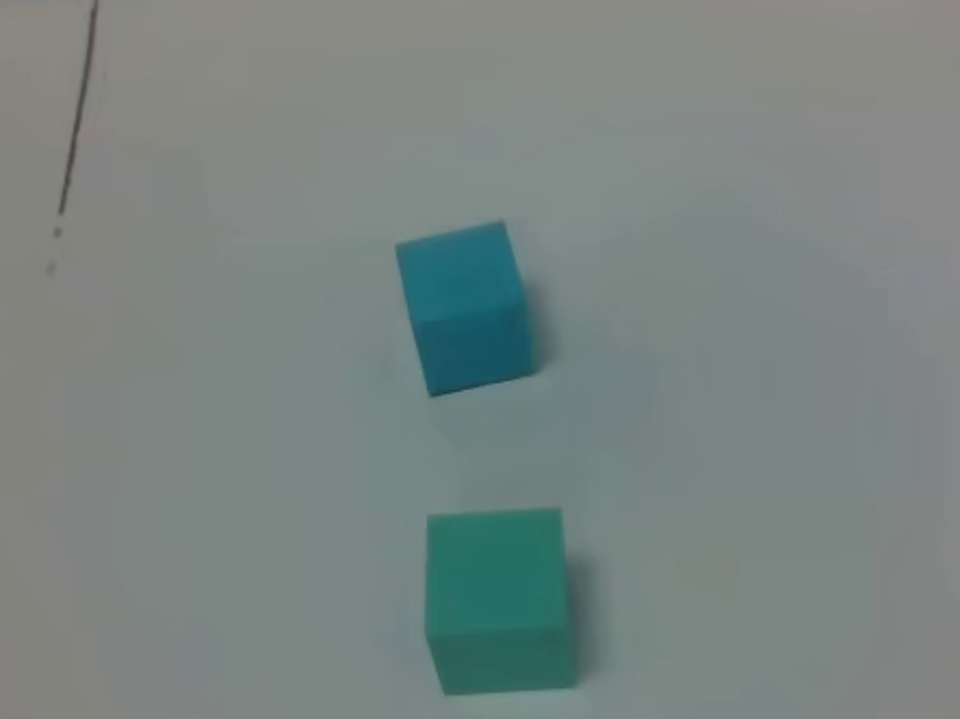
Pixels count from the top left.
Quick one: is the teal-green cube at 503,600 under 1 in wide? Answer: no
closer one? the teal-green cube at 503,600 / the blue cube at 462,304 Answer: the teal-green cube
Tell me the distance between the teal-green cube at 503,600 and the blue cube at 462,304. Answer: 12 cm
